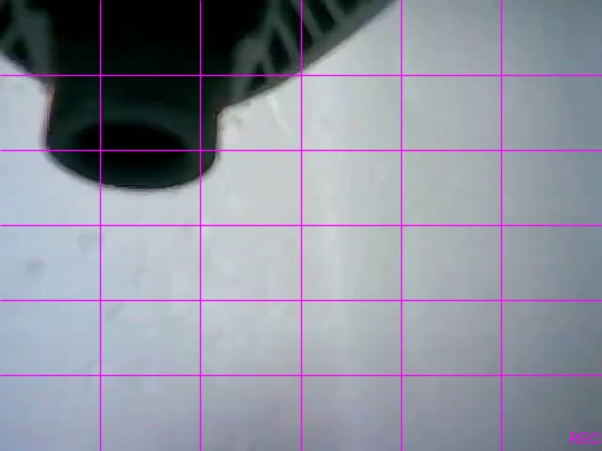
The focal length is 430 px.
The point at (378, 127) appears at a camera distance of 21.6 cm.
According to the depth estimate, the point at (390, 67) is 20.9 cm from the camera.
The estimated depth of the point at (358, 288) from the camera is 23.8 cm.
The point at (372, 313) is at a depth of 24.1 cm.
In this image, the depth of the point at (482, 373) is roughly 25.0 cm.
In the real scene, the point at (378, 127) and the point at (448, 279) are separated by 9.2 cm, point to point.
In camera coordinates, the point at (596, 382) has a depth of 25.1 cm.
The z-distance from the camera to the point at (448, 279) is 23.6 cm.
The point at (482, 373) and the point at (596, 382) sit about 6.9 cm from each other.
